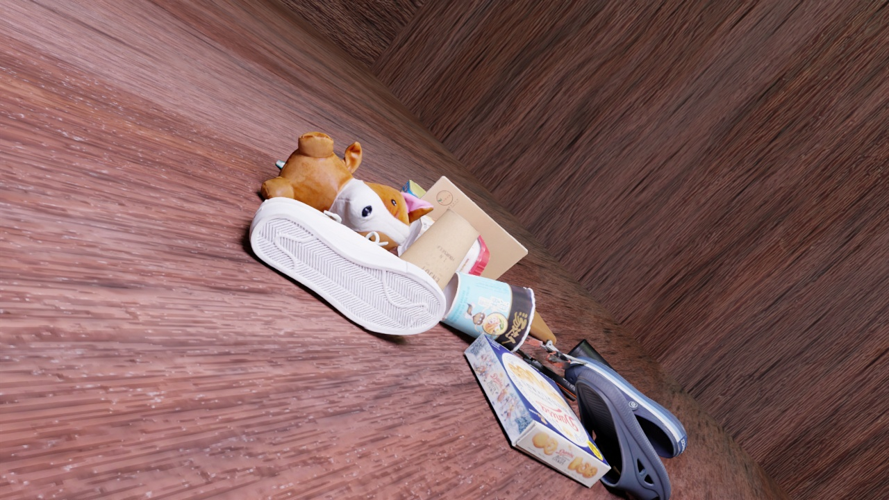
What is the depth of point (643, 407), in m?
1.096
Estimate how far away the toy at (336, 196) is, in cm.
82.7
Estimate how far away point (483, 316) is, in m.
0.900
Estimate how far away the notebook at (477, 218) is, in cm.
113.0
